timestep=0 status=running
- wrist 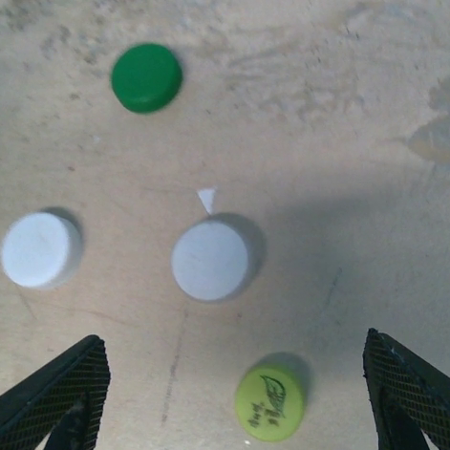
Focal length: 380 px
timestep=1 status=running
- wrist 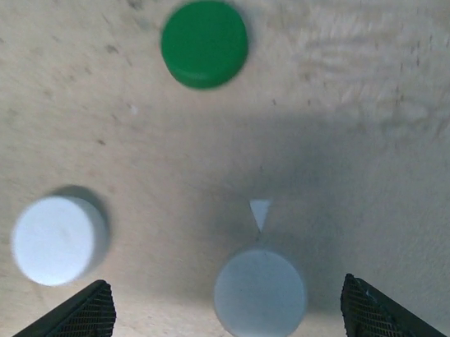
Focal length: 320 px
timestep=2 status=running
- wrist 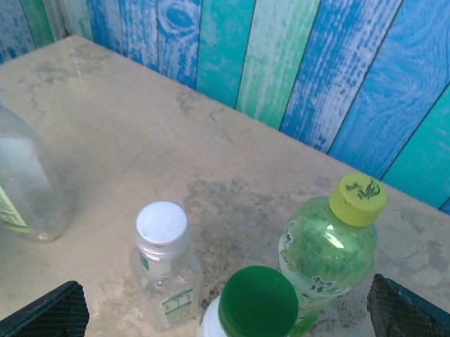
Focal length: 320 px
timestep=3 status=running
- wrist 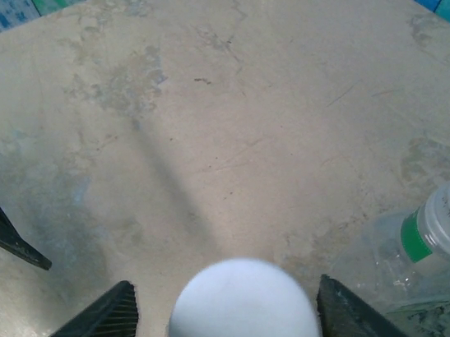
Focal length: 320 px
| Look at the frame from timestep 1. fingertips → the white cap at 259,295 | 1.5 inches |
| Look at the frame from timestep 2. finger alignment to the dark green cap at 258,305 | right 0.6 inches, down 2.1 inches |
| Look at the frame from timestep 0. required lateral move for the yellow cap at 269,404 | right |
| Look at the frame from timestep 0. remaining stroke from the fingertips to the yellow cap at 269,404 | 1.3 inches |
